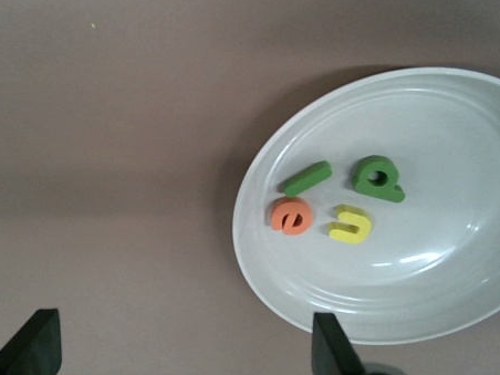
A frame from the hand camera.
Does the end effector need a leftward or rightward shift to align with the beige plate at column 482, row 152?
Right.

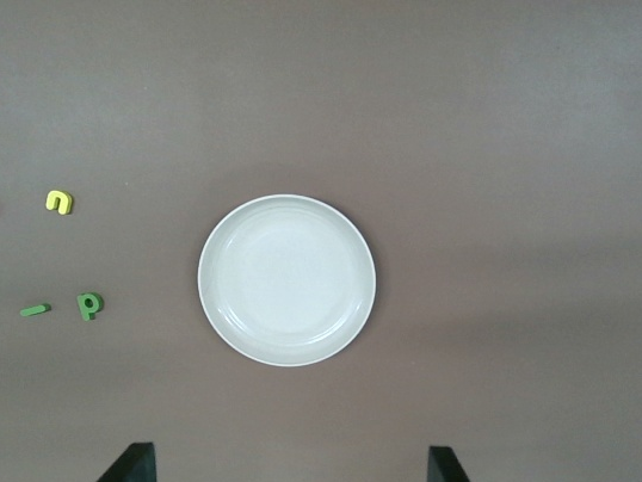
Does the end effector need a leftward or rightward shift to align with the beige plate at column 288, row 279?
Left.

